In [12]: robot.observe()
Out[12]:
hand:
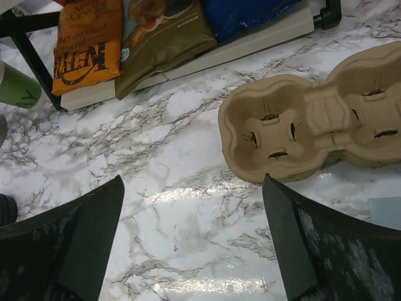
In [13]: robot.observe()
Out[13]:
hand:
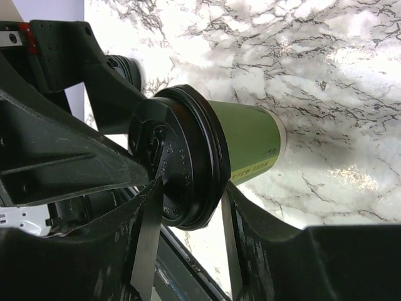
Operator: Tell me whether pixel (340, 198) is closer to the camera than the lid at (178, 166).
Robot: No
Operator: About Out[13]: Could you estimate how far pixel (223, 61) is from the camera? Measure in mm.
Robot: 270 mm
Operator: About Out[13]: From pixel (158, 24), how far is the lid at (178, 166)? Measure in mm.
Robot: 300 mm
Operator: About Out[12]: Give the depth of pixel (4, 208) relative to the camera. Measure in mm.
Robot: 484 mm
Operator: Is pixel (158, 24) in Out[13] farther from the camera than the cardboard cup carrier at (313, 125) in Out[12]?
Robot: Yes
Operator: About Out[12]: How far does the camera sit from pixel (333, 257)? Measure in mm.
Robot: 70 mm
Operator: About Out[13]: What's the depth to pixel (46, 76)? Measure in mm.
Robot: 181 mm
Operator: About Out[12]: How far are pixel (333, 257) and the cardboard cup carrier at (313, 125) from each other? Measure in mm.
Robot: 187 mm
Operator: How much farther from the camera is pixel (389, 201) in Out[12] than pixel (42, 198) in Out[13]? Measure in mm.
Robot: 126 mm
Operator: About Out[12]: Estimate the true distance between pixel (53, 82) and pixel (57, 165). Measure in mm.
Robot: 160 mm
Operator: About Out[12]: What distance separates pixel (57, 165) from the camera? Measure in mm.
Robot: 490 mm
